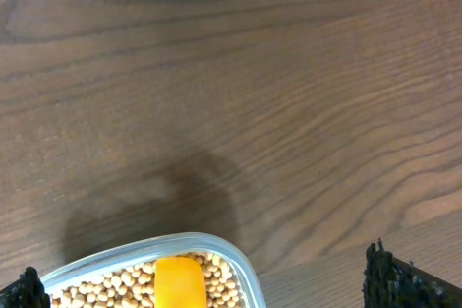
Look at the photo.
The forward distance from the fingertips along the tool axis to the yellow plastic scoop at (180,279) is 3.1 in.
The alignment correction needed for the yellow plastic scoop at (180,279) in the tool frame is 0.3 in to the left and 2.7 in down.
